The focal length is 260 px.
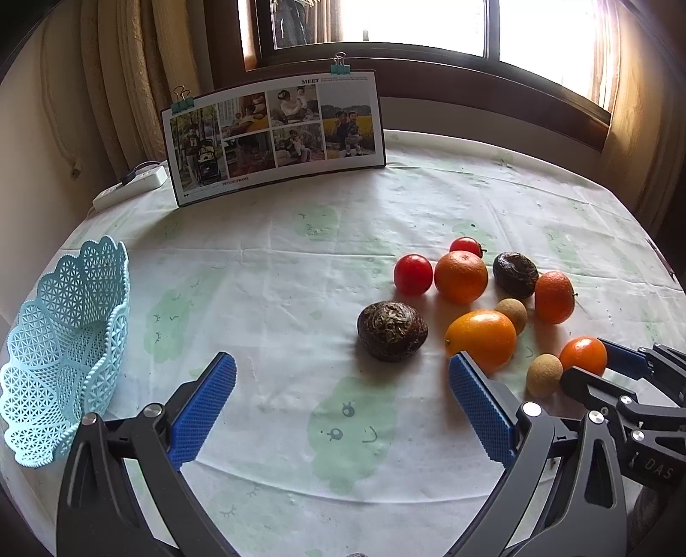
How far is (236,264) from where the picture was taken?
0.22 meters

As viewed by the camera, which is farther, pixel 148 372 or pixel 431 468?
pixel 148 372

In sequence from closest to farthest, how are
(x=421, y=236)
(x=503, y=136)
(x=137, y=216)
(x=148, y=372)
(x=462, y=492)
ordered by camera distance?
(x=462, y=492)
(x=148, y=372)
(x=421, y=236)
(x=137, y=216)
(x=503, y=136)

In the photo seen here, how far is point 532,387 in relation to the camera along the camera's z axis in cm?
11.9

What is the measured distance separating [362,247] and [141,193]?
1.423 ft

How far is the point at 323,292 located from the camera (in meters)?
0.19

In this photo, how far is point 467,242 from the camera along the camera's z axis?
0.629 ft

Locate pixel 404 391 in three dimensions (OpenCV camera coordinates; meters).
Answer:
(0.036, 0.062, 0.136)

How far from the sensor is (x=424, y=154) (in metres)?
0.37

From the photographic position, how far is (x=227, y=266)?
21.5 cm

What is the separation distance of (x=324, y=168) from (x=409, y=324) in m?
0.26

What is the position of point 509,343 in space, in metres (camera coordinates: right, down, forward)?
(0.094, 0.035, 0.123)

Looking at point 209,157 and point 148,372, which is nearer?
point 148,372

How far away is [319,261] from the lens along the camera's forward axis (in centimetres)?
21.3

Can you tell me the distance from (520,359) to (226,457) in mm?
192

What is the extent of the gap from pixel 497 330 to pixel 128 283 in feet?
0.75

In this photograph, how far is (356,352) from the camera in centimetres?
15.6

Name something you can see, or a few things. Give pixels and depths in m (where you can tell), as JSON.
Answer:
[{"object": "clipped photo board", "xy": [275, 137], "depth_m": 0.294}, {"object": "dark wrinkled fruit", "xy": [392, 336], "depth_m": 0.140}, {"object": "light blue lattice basket", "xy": [64, 343]}, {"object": "round table", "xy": [300, 266], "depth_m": 0.210}]
